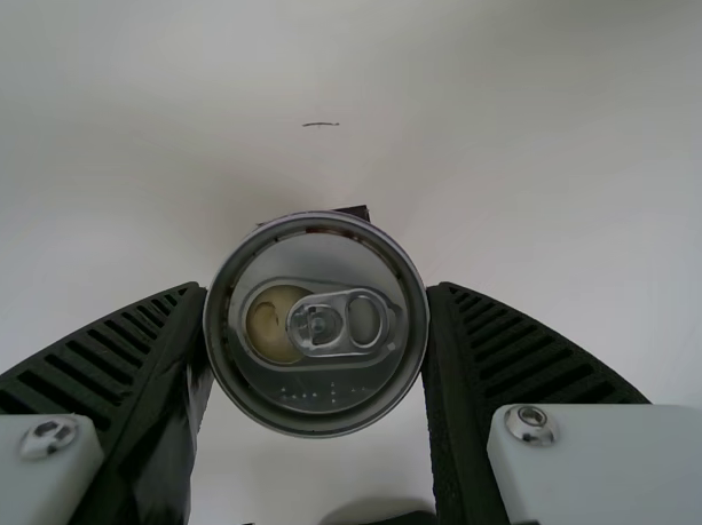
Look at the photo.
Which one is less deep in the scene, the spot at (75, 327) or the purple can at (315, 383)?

the purple can at (315, 383)

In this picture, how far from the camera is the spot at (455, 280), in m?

0.289 m

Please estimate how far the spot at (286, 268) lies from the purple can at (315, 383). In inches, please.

1.2 in

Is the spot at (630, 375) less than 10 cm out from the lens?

no

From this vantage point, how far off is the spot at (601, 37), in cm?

29.3 cm

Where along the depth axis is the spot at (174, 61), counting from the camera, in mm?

281 mm

